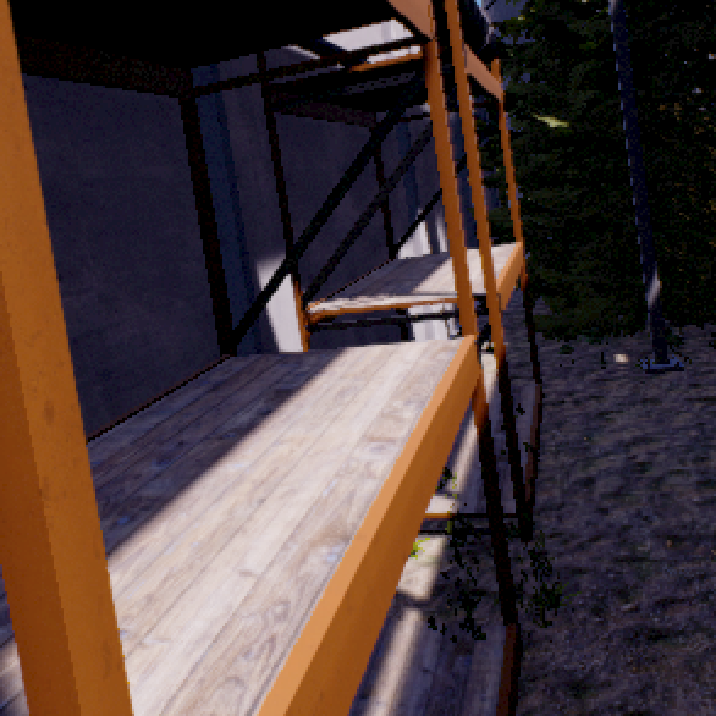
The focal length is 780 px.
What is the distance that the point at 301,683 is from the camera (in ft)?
6.15

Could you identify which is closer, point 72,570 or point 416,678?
point 72,570

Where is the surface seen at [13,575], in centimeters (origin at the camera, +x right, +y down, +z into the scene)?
(-47, 29, 105)

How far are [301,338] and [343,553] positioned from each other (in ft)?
16.8

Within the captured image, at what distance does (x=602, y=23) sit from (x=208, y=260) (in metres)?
10.9

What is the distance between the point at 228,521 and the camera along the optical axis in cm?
284

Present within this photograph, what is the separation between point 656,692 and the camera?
5.40 meters

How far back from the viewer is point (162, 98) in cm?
532

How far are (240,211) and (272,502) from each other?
3.56 metres

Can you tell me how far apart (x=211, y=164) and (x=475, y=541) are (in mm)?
4188

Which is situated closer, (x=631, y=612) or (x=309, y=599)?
(x=309, y=599)

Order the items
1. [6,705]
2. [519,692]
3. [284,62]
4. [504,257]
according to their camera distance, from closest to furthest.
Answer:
[6,705] → [519,692] → [284,62] → [504,257]

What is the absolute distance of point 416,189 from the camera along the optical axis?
44.6ft

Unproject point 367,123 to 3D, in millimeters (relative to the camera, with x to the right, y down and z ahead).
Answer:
(99, -3344, 10826)

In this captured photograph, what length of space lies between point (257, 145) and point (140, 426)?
3.16 meters

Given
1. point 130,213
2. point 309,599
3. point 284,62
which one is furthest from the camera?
point 284,62

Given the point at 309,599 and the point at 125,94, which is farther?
the point at 125,94

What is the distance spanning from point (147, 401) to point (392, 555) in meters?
2.42

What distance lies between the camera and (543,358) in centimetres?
1406

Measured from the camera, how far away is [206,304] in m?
5.81

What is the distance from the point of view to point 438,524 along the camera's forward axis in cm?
807

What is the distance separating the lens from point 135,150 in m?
4.92

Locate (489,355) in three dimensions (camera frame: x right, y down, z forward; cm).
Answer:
(228, -14, 1476)
